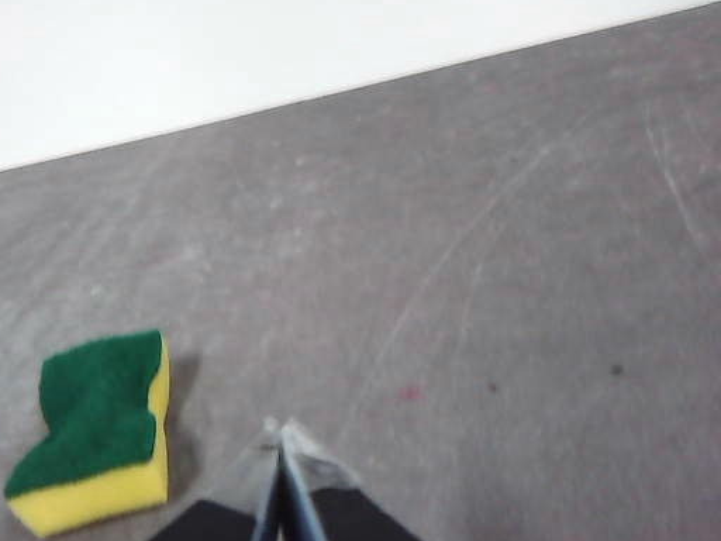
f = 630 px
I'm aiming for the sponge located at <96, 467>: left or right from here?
Going by the photo, left.
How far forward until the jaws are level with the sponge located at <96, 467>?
Approx. 113 mm.
